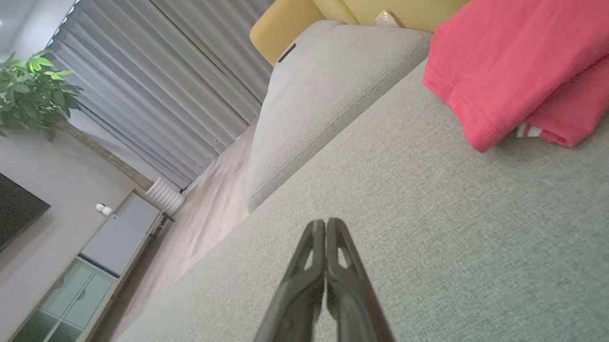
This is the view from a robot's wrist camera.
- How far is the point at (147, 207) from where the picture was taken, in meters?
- 3.037 m
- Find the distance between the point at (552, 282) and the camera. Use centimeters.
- 13.0 cm
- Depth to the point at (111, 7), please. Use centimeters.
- 342.3 cm
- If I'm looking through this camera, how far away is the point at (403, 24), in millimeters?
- 853 mm
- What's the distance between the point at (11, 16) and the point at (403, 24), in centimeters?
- 408.7 cm
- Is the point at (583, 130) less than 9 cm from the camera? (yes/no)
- no
